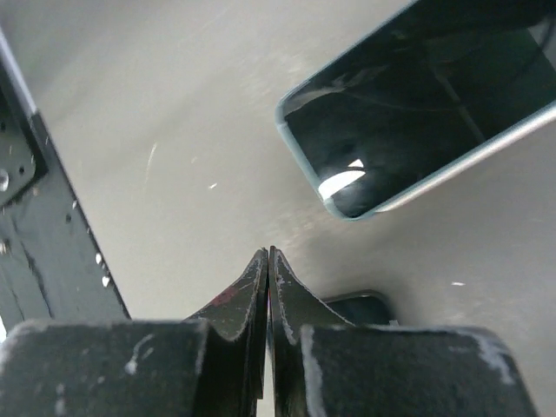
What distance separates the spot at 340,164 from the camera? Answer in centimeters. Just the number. 15.9
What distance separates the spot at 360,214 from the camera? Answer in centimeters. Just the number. 15.7
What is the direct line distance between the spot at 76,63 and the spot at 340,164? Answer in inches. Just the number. 8.5
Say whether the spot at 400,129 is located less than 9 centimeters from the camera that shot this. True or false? False
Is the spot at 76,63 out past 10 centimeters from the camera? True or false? True
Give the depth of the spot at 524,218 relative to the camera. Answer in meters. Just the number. 0.151
